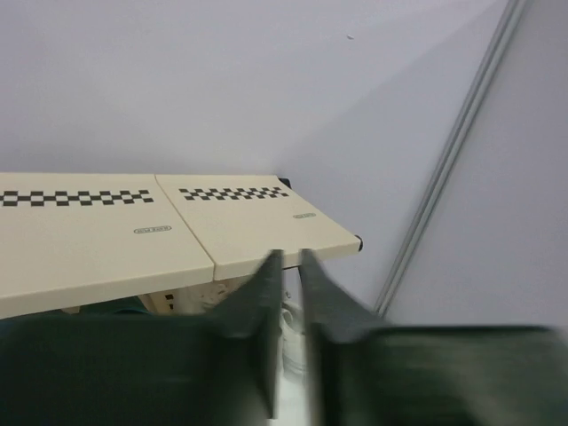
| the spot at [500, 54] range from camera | 75.9cm. |
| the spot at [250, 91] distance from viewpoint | 57.7cm. |
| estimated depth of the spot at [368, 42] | 63.0cm. |
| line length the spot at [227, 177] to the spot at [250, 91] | 15.1cm. |
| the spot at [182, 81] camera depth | 52.4cm. |
